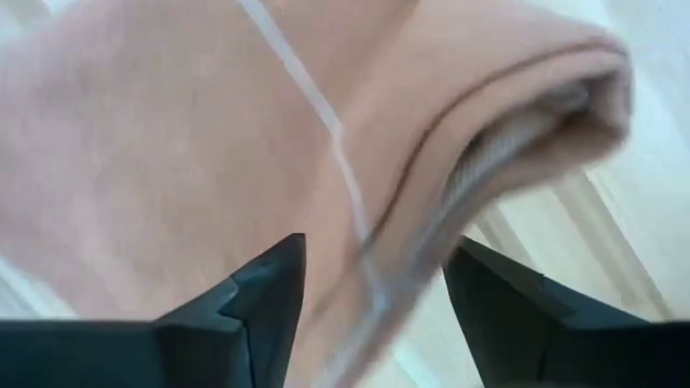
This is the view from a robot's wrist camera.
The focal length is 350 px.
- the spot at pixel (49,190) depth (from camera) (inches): 6.6
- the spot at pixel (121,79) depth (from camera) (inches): 6.3
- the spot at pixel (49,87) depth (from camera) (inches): 6.2
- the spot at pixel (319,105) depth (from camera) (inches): 6.3
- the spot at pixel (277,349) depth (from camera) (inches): 3.0
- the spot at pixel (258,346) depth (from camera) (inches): 2.5
